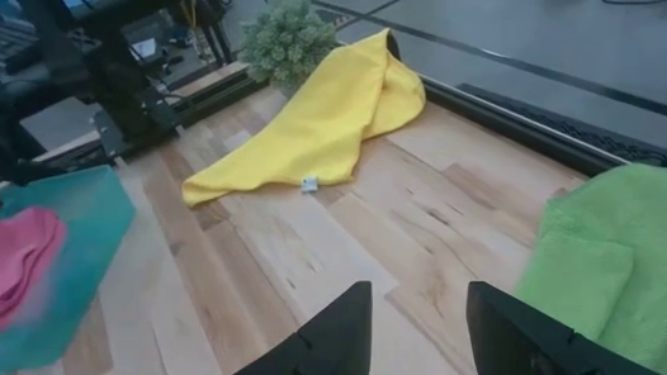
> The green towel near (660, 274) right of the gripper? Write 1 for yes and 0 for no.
1
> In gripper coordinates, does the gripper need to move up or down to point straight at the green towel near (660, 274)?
down
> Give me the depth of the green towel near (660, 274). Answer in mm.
321
